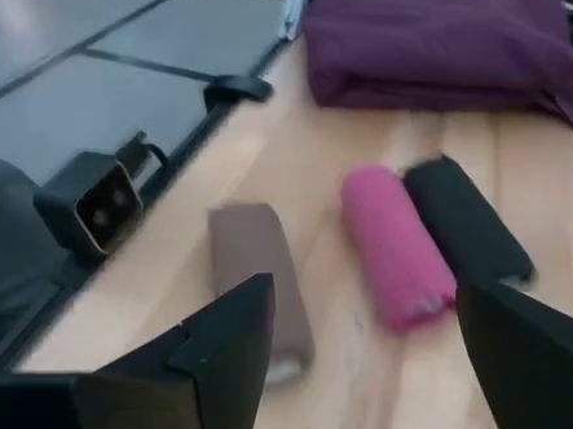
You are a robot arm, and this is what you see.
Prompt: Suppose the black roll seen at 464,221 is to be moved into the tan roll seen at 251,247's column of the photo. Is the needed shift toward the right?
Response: No

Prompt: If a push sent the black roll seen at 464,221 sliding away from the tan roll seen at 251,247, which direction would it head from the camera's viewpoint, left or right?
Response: Right

